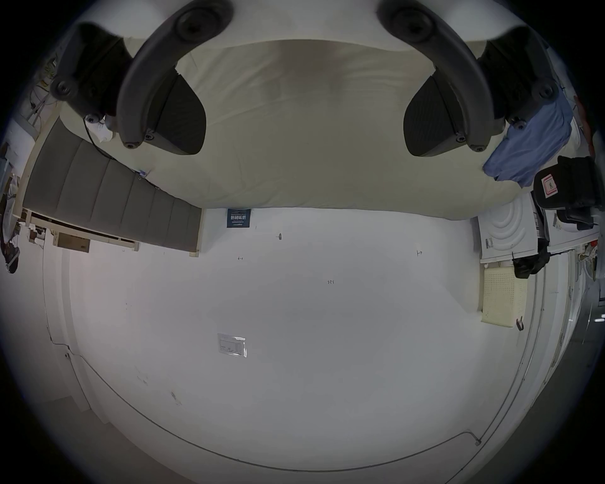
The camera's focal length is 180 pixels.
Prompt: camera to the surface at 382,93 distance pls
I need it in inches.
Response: approx. 11.1in

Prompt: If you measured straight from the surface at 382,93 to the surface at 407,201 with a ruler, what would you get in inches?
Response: approx. 29.2in

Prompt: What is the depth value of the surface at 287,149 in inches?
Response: approx. 20.8in

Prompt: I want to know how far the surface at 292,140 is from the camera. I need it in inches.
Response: approx. 19.0in

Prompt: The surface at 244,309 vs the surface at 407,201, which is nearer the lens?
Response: the surface at 407,201

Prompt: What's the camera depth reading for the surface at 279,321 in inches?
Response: approx. 42.6in

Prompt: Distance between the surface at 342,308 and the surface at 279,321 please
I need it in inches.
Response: approx. 16.2in

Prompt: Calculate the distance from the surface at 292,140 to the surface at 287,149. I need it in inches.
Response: approx. 1.9in

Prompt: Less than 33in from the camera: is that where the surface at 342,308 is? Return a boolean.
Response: false

